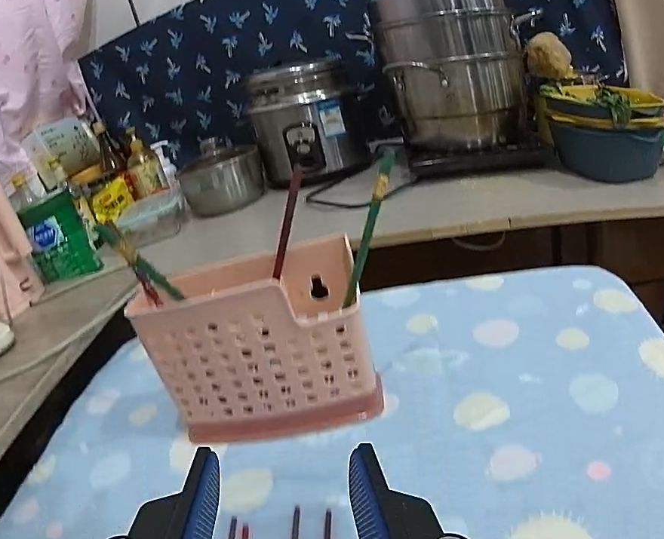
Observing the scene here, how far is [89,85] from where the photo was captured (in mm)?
1176

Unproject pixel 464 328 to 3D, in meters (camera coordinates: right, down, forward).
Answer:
(0.138, 0.058, 0.472)

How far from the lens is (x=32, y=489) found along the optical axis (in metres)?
0.376

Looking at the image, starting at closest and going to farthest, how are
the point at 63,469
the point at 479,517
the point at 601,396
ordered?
the point at 479,517, the point at 601,396, the point at 63,469

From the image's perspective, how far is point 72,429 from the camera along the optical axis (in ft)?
1.508

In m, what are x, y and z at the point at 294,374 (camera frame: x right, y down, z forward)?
(-0.030, 0.084, 0.367)

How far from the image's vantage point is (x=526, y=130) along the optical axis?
840mm

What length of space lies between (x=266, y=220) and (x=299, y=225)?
101 mm

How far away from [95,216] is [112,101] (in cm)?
42.5

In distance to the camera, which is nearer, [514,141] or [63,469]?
[63,469]

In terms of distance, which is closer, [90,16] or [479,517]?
[479,517]

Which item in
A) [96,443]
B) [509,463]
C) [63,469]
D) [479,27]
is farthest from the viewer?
[479,27]

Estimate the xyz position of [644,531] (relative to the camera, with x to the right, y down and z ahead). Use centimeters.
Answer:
(21.1, 15.6, 21.7)

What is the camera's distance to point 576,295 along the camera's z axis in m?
0.476

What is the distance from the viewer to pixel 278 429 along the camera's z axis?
38.9 cm

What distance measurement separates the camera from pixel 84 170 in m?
1.125

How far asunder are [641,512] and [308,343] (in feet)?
0.917

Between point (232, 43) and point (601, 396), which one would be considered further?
point (232, 43)

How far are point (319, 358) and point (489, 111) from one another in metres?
0.621

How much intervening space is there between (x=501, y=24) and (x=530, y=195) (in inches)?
12.54

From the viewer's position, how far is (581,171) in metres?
0.731

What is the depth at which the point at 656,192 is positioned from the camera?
0.632 m

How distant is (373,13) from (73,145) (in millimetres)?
854
